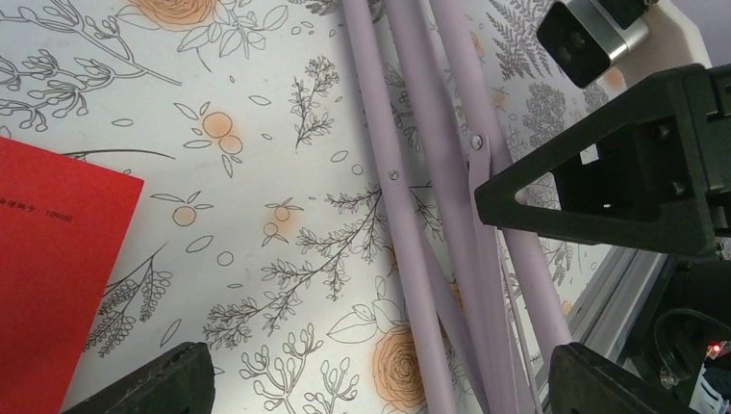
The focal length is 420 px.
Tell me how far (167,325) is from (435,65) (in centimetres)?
16.6

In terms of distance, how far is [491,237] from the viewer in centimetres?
17.9

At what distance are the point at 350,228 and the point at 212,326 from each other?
75mm

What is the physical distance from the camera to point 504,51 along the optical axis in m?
0.308

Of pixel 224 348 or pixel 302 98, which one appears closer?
pixel 224 348

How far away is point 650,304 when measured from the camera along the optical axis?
31.4cm

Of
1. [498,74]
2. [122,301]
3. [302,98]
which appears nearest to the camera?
[122,301]

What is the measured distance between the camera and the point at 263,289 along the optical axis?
17.2cm

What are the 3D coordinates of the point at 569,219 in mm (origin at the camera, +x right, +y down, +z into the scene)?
(76, 4, 151)

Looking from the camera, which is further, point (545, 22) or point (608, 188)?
point (545, 22)

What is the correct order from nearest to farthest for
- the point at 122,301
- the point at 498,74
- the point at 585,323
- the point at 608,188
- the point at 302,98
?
the point at 122,301, the point at 608,188, the point at 302,98, the point at 585,323, the point at 498,74

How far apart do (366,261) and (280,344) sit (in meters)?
0.056

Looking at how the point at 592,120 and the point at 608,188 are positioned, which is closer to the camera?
the point at 592,120

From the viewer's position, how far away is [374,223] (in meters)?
0.209

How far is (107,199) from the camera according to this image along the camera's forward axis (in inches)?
5.73

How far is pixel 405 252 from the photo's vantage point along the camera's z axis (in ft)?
0.650

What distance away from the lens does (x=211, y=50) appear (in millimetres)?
187

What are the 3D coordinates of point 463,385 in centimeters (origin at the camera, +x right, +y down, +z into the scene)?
(5.0, 9.2, 21.1)

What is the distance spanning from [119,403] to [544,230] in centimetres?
14.2

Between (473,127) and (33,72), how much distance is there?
168mm

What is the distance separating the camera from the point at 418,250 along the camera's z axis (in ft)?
0.651

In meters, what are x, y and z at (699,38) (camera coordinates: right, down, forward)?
(0.141, -0.071, 0.172)

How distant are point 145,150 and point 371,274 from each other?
110mm
